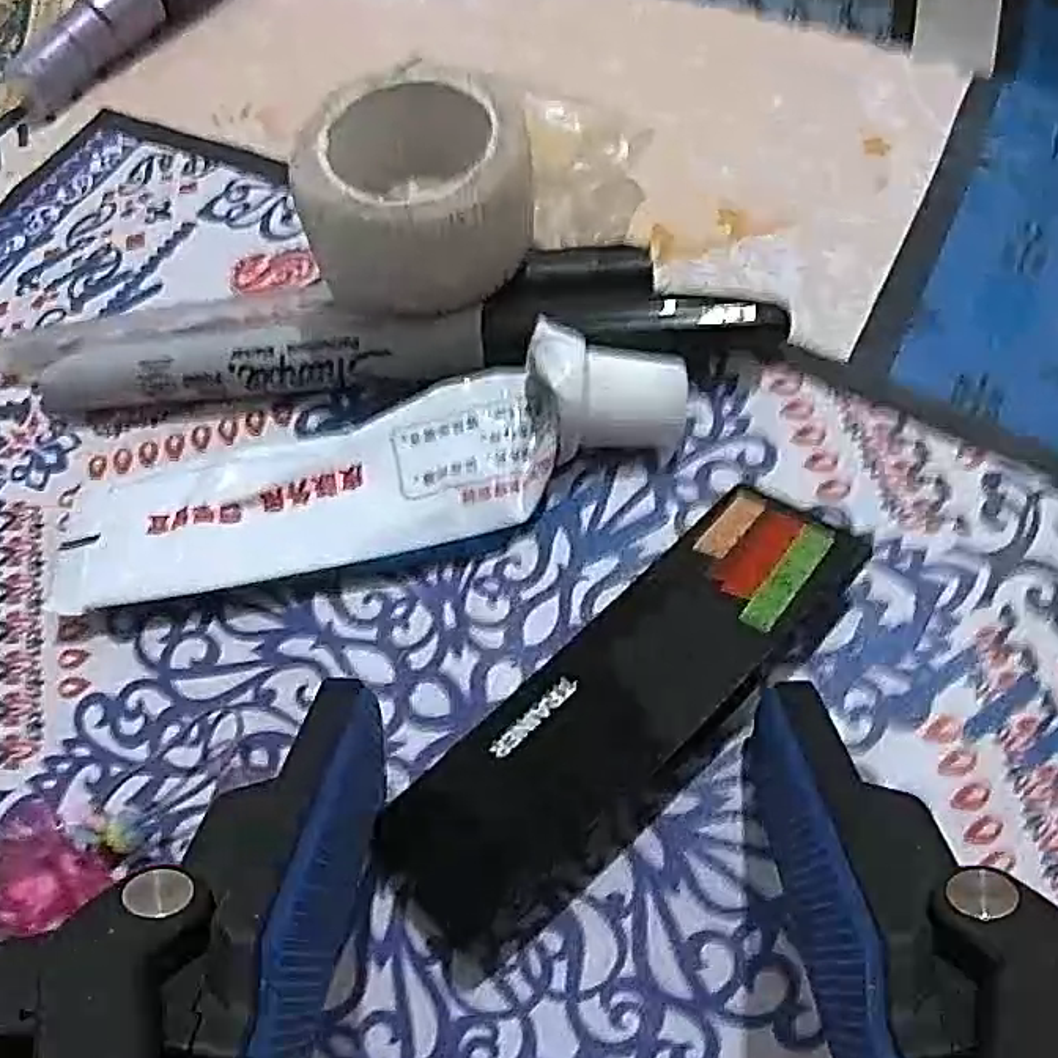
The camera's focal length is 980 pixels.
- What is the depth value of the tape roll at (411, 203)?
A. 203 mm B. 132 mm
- B.
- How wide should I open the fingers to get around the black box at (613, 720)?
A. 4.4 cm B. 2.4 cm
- B.
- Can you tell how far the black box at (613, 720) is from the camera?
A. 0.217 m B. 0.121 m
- B.
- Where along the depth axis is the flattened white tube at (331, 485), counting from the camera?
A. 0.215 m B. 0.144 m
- B.
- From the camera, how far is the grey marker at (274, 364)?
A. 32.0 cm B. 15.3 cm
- B.
